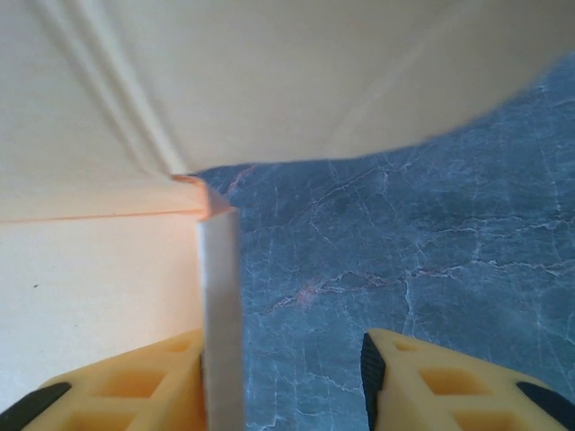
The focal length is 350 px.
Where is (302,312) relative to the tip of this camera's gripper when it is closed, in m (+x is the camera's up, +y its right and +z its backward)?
(-0.025, 0.006, -0.117)

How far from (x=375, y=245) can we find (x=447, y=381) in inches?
4.92

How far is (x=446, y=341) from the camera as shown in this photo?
0.524 ft

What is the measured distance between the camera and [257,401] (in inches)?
8.33

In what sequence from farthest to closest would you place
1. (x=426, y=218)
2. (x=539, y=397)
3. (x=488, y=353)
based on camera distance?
(x=426, y=218), (x=488, y=353), (x=539, y=397)

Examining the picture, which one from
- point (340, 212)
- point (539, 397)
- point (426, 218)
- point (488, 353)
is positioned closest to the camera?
point (539, 397)

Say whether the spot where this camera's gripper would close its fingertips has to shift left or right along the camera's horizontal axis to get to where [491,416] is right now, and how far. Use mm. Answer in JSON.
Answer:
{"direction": "right", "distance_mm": 32}

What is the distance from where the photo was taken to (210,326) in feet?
0.230

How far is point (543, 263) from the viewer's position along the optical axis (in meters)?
0.146

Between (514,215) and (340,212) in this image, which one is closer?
(514,215)

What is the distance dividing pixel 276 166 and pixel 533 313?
17.6 centimetres

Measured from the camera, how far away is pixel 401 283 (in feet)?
0.588

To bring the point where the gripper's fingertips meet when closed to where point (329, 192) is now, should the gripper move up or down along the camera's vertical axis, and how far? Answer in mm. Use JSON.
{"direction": "up", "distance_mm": 48}

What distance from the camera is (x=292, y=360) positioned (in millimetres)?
205

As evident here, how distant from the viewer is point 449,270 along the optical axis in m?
0.167

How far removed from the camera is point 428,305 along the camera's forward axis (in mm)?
168

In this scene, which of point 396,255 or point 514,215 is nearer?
point 514,215

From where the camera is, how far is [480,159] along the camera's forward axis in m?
0.173

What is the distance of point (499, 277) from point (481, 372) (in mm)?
104

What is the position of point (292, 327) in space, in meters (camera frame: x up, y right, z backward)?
(-0.069, 0.001, -0.211)

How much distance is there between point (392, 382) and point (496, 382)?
19 mm

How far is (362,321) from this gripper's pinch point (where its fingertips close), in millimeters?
102

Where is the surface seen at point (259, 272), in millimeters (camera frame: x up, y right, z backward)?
(-41, -22, -239)

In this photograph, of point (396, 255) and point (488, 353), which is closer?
point (488, 353)

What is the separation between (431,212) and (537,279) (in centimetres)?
5.4

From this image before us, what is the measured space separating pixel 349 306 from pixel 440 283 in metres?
0.050

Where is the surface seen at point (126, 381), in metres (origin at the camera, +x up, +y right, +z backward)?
(-0.034, -0.033, -0.070)
